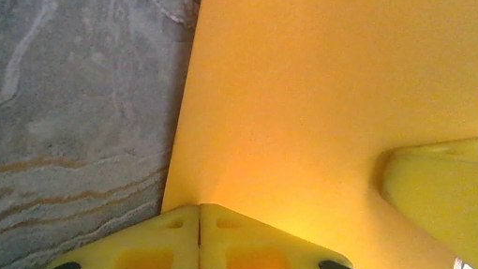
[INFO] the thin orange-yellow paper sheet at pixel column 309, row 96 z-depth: 3.9 inches
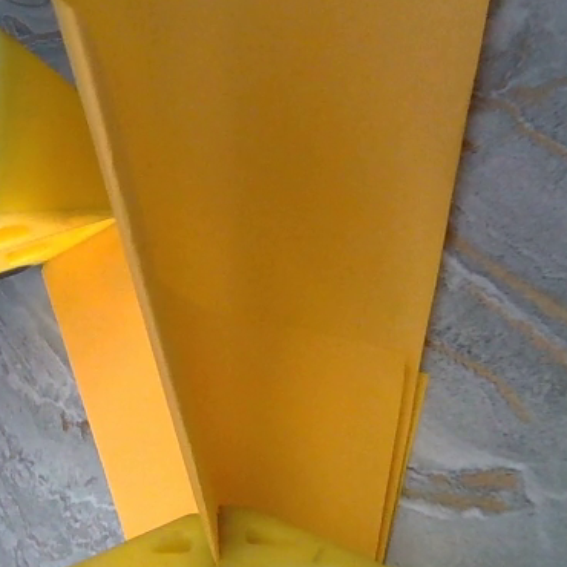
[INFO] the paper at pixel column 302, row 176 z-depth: 3.4 inches
